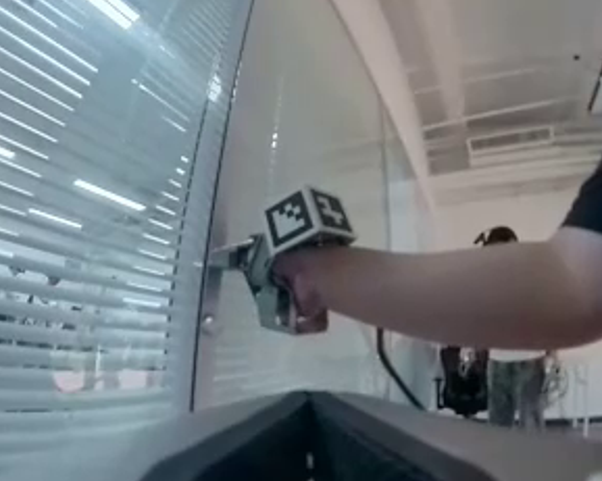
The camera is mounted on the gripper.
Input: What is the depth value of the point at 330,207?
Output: 34.6 centimeters.
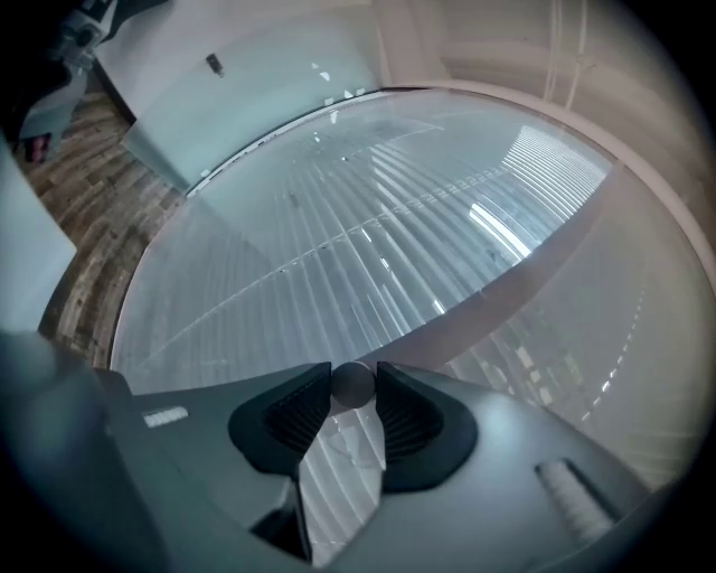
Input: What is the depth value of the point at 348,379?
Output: 9.9 centimeters.
